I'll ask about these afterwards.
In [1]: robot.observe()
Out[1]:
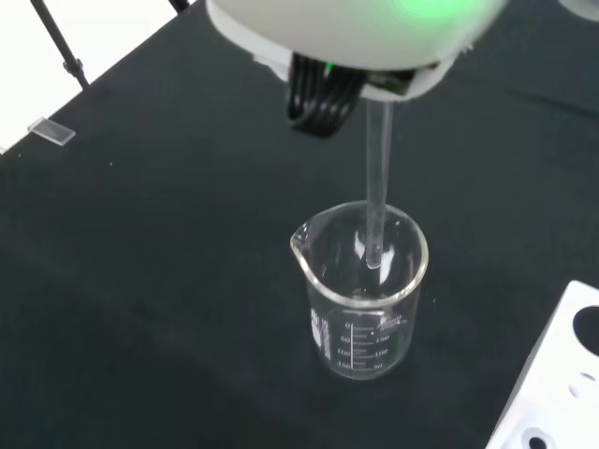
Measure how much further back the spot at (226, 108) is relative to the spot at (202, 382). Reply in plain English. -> by 171mm
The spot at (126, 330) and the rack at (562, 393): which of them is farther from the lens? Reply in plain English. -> The more distant is the spot at (126, 330).
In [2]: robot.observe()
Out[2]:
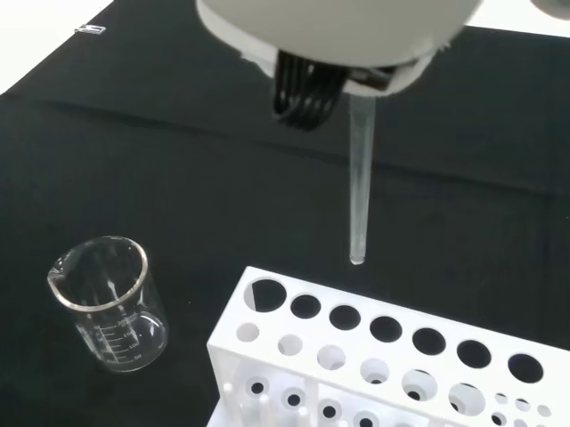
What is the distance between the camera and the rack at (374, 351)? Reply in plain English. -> Roughly 361mm from the viewpoint.
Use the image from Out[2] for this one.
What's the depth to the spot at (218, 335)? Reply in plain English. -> Somewhere near 375mm.
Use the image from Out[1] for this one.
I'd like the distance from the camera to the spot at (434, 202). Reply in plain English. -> It's 454mm away.
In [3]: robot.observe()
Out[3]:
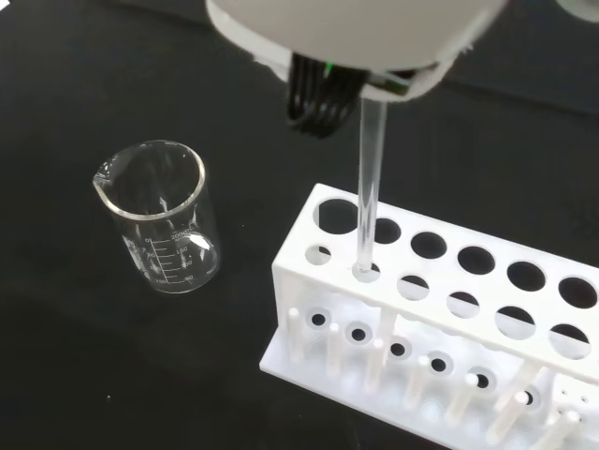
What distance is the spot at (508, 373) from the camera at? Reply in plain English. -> Approximately 388mm.
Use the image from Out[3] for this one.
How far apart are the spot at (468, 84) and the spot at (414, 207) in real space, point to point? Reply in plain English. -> The distance is about 172mm.
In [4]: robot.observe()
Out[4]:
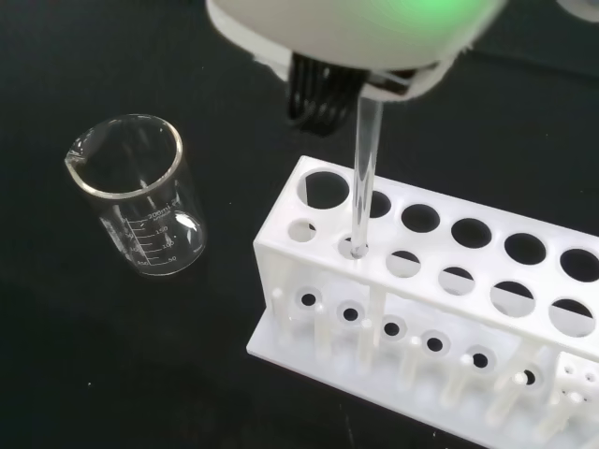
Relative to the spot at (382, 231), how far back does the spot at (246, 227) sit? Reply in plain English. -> by 116mm
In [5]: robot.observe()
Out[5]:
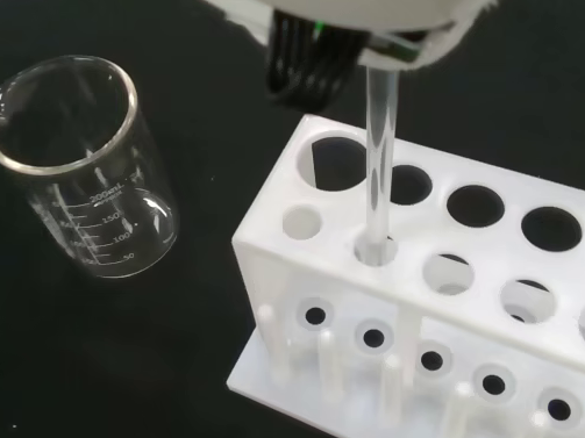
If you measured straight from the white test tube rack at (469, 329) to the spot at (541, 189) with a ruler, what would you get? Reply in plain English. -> 66mm or so.
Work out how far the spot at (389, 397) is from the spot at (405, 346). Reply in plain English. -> They're about 23mm apart.
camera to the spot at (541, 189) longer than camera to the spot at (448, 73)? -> Nope.
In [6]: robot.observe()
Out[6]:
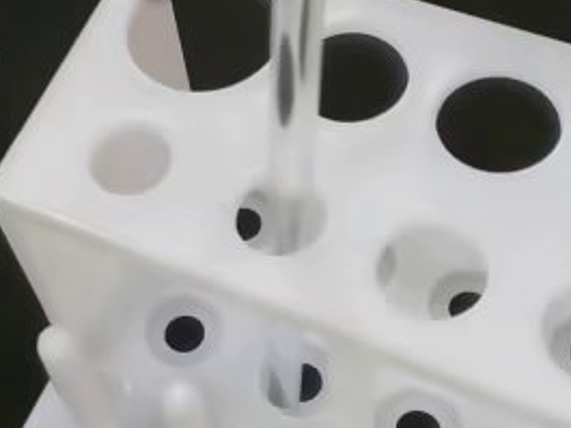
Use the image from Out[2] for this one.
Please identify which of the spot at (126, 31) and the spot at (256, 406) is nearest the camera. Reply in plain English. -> The spot at (256, 406).
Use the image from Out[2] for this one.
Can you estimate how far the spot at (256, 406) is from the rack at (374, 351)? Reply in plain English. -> Best guess: 120mm.
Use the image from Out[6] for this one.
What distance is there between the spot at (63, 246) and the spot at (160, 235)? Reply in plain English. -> My estimate is 31mm.
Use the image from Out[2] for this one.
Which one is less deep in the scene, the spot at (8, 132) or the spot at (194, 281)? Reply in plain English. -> Going with the spot at (194, 281).
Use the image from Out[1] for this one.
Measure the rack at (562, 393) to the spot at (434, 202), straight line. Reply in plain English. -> roughly 213mm
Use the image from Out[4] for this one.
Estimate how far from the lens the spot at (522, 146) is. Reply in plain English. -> Somewhere near 473mm.
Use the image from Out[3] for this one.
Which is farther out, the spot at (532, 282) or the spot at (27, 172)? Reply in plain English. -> The spot at (27, 172) is farther.
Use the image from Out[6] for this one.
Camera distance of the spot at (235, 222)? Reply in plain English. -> 240mm, roughly.
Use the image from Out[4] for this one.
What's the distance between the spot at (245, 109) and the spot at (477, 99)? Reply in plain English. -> About 207mm.
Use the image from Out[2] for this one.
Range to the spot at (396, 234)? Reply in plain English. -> The depth is 550mm.
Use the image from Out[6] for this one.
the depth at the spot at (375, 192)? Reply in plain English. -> I'd estimate 240mm.
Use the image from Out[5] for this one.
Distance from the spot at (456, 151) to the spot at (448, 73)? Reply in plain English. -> I get 62mm.
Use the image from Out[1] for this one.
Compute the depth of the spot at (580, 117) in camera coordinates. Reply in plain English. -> Around 502mm.
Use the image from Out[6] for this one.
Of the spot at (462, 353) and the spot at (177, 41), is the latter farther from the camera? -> Yep.
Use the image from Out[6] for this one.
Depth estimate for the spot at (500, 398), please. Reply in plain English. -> Estimated at 224mm.
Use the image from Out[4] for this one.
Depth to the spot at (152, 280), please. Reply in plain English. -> Around 416mm.
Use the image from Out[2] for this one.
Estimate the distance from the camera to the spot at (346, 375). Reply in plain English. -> About 349mm from the camera.
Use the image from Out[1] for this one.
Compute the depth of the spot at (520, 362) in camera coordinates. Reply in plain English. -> It's 368mm away.
